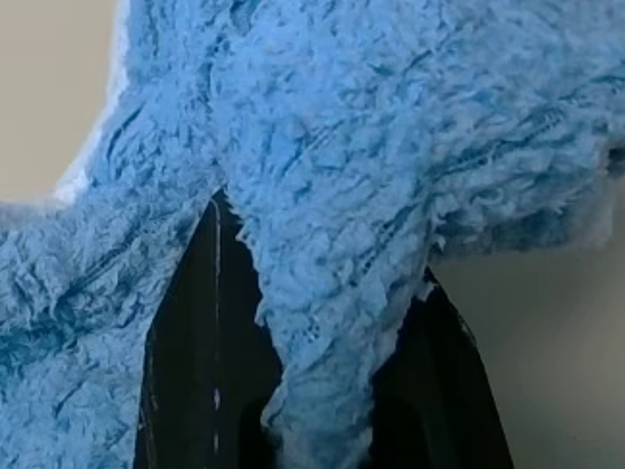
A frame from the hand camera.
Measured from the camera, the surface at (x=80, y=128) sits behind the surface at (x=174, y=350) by 0.105 m.
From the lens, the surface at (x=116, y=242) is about 0.101 m away.
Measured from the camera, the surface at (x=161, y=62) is 0.105 m away.
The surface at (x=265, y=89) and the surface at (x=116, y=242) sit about 0.032 m from each other.
